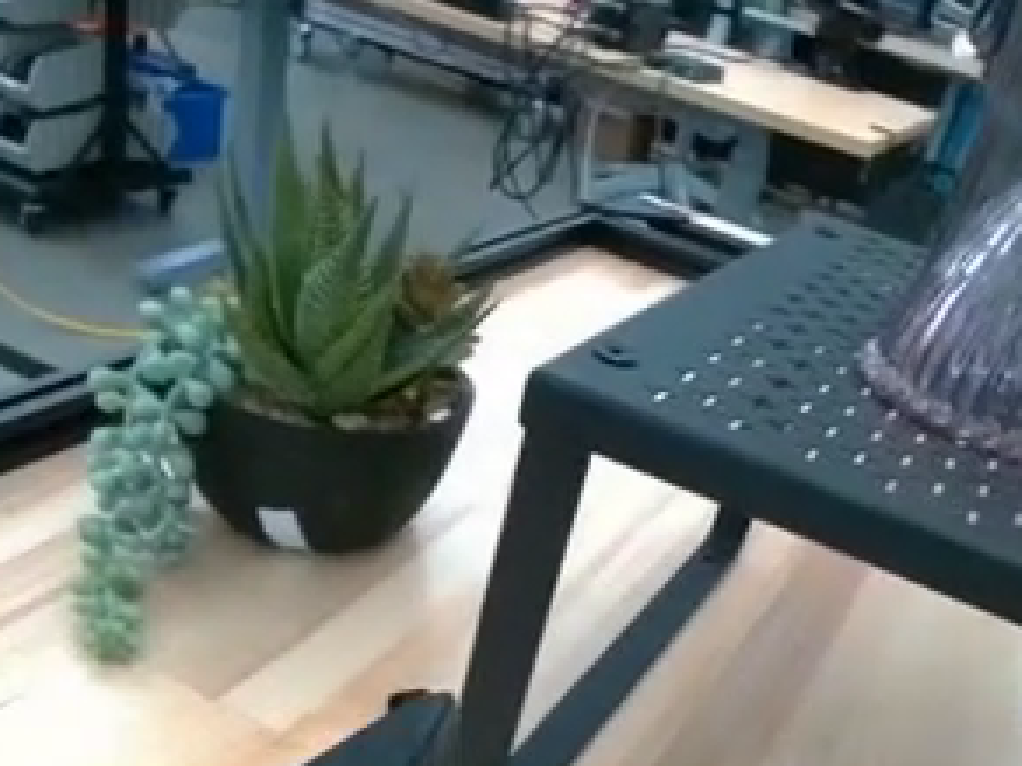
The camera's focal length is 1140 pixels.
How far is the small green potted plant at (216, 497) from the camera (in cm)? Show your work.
Actual span: about 15.8 cm
Endpoints: (103, 656), (409, 230)
Apparent span = sqrt((409 - 103)^2 + (656 - 230)^2) = 525 px
Depth = focal length * actual span / apparent span = 1140 * 15.8 / 525 = 34.3 cm
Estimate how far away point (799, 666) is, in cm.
39.9
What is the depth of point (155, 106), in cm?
305.0
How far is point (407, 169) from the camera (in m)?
3.375
